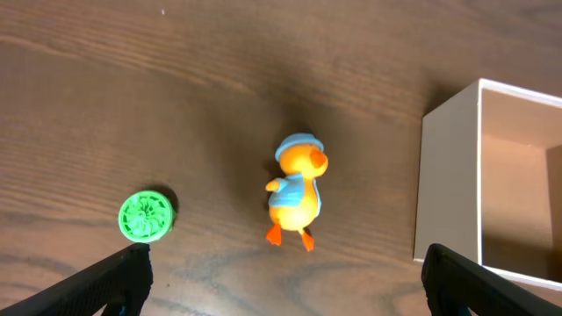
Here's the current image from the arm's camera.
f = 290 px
Tool tip moves 40 cm along its heading. Still short of the small green disc afterwards?
Answer: no
From the wrist camera, does the small green disc show up left or right of the gripper?
Answer: Pretty sure it's left.
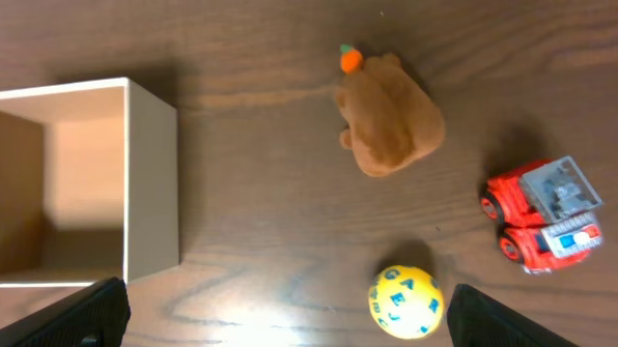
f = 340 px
Tool tip moves 7 cm along its heading. Still short of the red truck afterwards?
Answer: yes
From the wrist camera, does the red truck show up left or right of the gripper?
Answer: Pretty sure it's right.
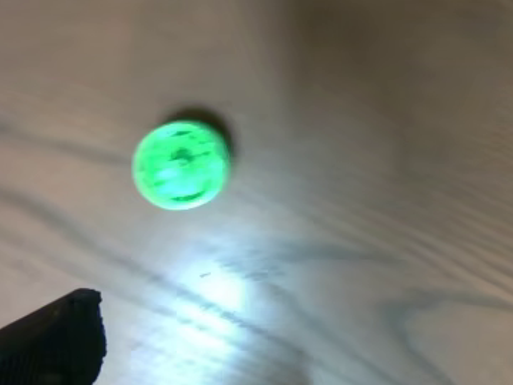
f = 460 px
Tool tip moves 30 cm along its heading. Still short of the small green disc afterwards?
Answer: no
From the wrist camera, does the small green disc show up left or right of the gripper?
Answer: Pretty sure it's left.
